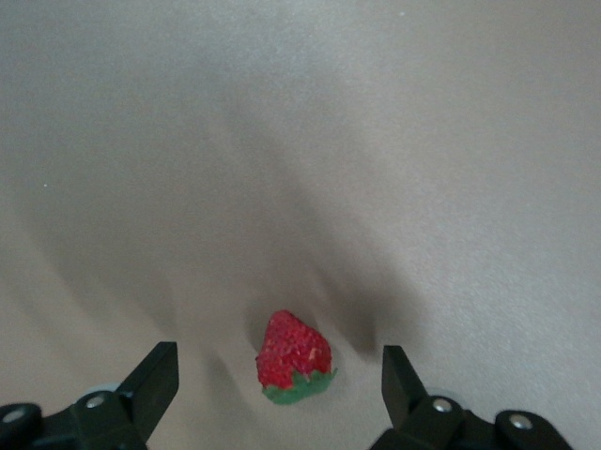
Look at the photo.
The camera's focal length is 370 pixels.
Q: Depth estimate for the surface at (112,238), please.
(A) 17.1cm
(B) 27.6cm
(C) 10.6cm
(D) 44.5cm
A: A
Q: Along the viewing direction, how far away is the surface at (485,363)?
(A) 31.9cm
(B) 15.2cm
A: B
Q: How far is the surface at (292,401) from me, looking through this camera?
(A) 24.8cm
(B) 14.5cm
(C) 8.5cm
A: B
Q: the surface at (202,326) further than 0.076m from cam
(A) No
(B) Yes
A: B
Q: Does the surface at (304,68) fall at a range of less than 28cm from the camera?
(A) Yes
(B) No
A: A
